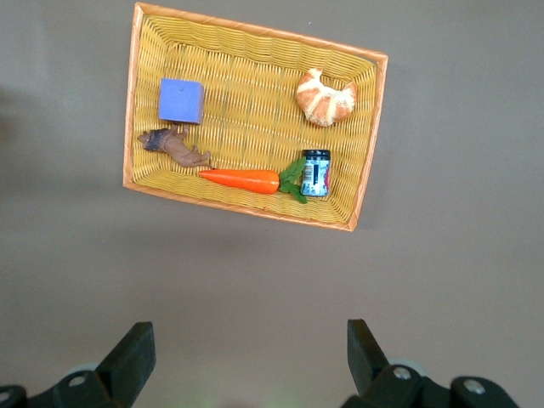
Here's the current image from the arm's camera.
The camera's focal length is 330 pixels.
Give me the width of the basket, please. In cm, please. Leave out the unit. 39.5
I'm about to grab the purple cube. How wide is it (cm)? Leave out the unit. 6.5
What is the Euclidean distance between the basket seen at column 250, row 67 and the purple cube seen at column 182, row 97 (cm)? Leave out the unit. 13.3
